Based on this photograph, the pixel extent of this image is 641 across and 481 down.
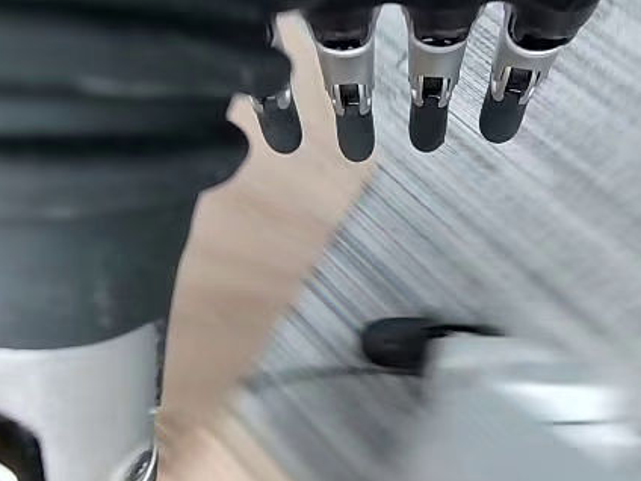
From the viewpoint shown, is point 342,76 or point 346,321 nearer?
point 342,76

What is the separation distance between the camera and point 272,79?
69 millimetres

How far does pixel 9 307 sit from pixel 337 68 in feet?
0.399

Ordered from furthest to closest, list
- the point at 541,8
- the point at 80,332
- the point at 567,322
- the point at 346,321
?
the point at 346,321 > the point at 567,322 > the point at 541,8 > the point at 80,332

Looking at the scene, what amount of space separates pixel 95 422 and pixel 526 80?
0.463ft

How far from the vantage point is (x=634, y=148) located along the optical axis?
0.584 m

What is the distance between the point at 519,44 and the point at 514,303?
1.756ft

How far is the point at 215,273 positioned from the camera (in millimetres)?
424

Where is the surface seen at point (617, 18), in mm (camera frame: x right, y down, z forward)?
(389, -290, 613)

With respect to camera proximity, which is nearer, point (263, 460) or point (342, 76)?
point (342, 76)

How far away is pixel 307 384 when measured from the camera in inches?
26.03

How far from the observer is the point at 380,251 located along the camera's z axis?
0.655 meters

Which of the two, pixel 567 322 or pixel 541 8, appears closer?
pixel 541 8

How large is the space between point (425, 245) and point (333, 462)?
1.054 feet

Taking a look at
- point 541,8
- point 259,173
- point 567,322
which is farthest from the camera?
point 567,322

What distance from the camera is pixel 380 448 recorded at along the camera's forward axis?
0.623 meters

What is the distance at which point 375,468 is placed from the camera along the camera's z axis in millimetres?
621

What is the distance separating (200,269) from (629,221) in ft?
1.690

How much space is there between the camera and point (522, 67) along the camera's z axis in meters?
0.129

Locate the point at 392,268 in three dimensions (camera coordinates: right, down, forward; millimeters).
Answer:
(99, 39, 648)

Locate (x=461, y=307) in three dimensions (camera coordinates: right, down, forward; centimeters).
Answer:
(18.6, 8.9, 61.4)

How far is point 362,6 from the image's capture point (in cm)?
8.9

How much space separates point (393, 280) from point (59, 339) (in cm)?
60.6
